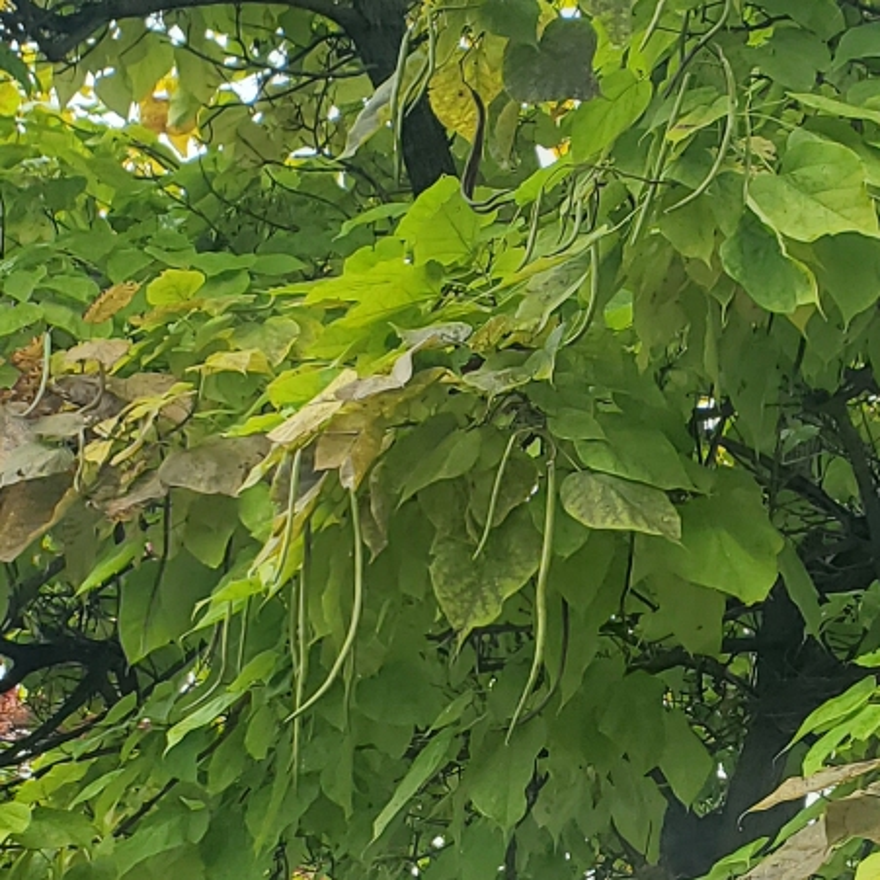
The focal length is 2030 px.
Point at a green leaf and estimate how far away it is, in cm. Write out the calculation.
Location: (722, 541)
Edges: (637, 555), (775, 529)
Span in the image = √((775 − 637)² + (555 − 529)²) = 140 px
True span ≈ 18.4 cm
Depth = focal length × true span / span in the image = 2030 × 18.4 / 140 = 266.8 cm
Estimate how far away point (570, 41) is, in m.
2.632
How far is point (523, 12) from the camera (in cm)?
262.8
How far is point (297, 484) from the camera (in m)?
2.408
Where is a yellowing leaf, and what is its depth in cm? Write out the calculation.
Location: (459, 90)
Edges: (445, 125), (496, 38)
Span in the image = √((496 − 445)² + (125 − 38)²) = 101 px
True span ≈ 14.0 cm
Depth = focal length × true span / span in the image = 2030 × 14.0 / 101 = 281.4 cm
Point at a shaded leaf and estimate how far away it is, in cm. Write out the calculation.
Location: (619, 504)
Edges: (560, 490), (680, 521)
Span in the image = √((680 − 560)² + (521 − 490)²) = 124 px
True span ≈ 14.5 cm
Depth = focal length × true span / span in the image = 2030 × 14.5 / 124 = 237.4 cm
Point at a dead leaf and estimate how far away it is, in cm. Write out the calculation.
Location: (213, 465)
Edges: (159, 477), (266, 451)
Span in the image = √((266 − 159)² + (477 − 451)²) = 110 px
True span ≈ 14.9 cm
Depth = focal length × true span / span in the image = 2030 × 14.9 / 110 = 275.0 cm
